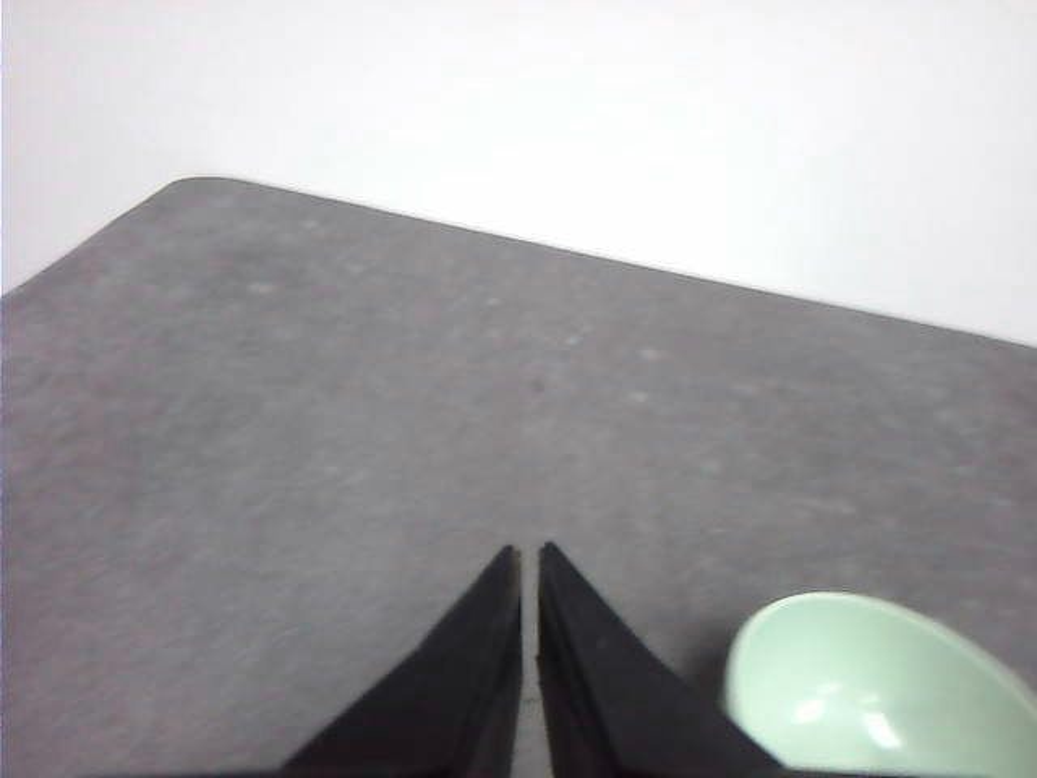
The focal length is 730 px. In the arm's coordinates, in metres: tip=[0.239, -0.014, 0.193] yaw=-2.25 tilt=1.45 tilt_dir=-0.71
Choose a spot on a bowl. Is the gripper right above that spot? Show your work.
Bowl: pixel (875, 689)
Spot straight below the gripper: below the picture
Offset right in the picture ≈ 0.183 m
Offset up in the picture ≈ 0.127 m
Picture right, in the arm's axes = (cos(yaw), sin(yaw)) = (cos(-2.25), sin(-2.25)) = (-0.628, -0.778)
Picture up, in the arm's axes = (-sin(yaw), cos(yaw)) = (0.778, -0.628)
Move = offset right * picture right + offset up * picture up = 0.183 * (-0.628, -0.778) + 0.127 * (0.778, -0.628) = (-0.016, -0.222) m
Target = tip + move = (0.239, -0.014) + (-0.016, -0.222) = (0.223, -0.236) m
Distance to move = sqrt((-0.016)^2 + (-0.222)^2) = 0.223 m
Lined up (within 0.02 m)? 0.223 >= 0.02, so no
